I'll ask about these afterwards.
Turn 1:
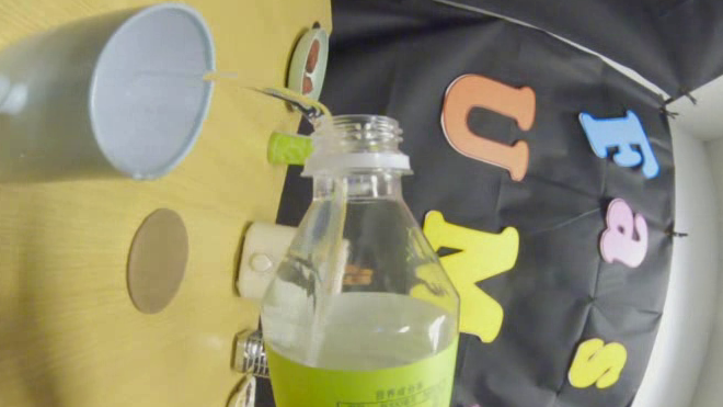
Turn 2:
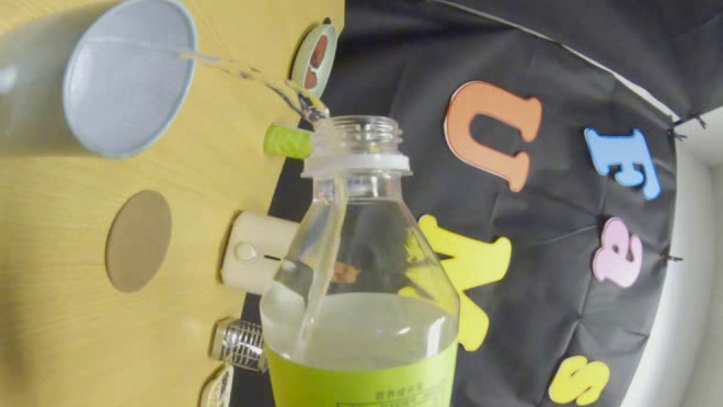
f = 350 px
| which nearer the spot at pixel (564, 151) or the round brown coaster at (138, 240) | The round brown coaster at (138, 240). |
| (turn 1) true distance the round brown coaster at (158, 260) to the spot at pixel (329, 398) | 34 cm. |
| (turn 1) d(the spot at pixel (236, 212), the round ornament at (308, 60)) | 39 cm. |
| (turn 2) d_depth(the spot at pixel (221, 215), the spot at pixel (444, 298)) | 50 cm. |
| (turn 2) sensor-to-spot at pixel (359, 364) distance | 8 cm. |
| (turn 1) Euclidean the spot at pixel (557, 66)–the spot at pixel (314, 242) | 125 cm. |
